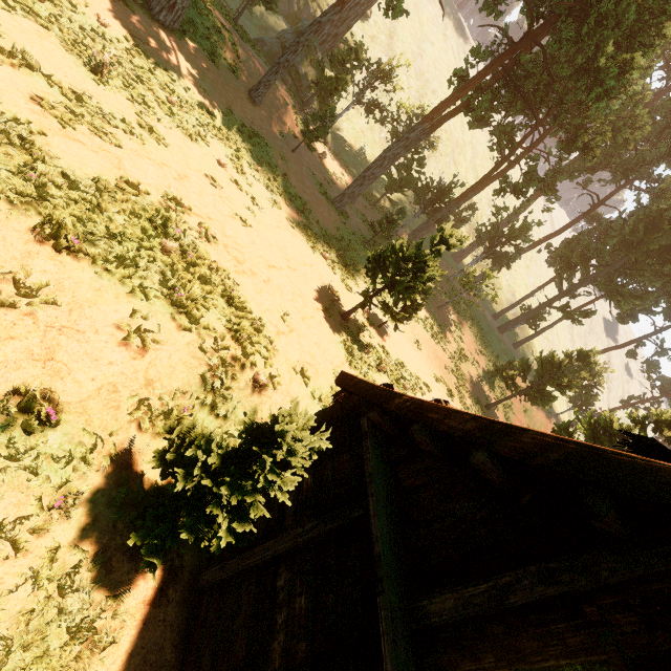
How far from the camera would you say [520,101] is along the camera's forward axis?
890 inches

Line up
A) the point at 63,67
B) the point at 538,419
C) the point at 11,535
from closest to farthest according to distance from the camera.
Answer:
the point at 11,535
the point at 63,67
the point at 538,419

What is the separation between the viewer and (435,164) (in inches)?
1909

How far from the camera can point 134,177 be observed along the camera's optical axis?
865cm

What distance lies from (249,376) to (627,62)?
22782 millimetres

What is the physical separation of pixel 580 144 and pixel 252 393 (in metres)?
27.0

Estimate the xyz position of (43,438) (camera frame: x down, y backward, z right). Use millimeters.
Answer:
(1401, -4551, -3961)

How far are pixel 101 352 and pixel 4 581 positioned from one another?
300cm

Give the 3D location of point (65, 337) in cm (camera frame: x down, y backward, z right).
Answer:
(2, -516, -415)

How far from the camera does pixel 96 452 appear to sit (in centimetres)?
510

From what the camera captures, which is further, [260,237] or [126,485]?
[260,237]

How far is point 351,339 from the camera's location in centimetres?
1477

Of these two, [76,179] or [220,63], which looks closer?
[76,179]

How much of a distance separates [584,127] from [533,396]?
19.1 metres

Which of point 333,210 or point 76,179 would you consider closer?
point 76,179

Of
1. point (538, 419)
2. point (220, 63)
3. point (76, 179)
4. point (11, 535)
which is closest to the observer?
point (11, 535)

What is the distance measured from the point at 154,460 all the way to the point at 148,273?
4097 millimetres

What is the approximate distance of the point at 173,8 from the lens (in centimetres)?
1467

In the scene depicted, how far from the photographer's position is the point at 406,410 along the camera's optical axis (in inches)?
180

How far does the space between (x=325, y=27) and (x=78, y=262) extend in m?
33.9

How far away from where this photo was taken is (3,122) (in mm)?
6457

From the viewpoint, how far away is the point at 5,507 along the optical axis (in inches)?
159

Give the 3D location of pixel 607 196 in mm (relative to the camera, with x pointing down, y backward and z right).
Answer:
(-13548, -32719, 26533)
